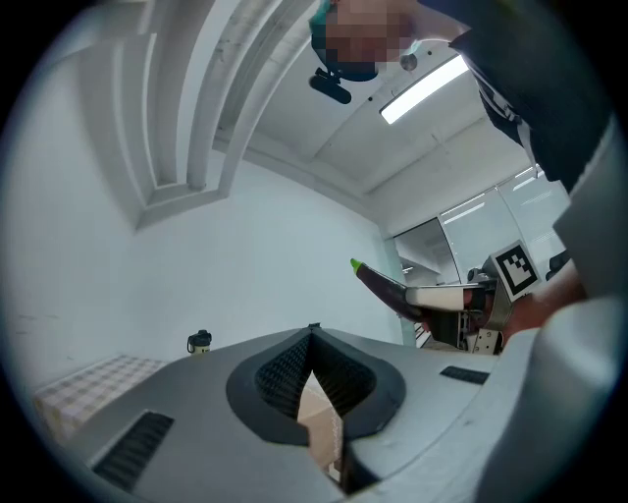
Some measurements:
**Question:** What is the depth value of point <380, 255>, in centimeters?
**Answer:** About 216.6 cm from the camera.

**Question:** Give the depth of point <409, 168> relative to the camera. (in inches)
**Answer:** Point <409, 168> sits about 95.3 in away.

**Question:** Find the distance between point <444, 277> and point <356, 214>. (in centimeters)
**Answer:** About 202.9 cm.

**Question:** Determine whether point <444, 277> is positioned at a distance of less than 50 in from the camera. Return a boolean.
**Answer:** false

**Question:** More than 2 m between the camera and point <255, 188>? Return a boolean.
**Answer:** false

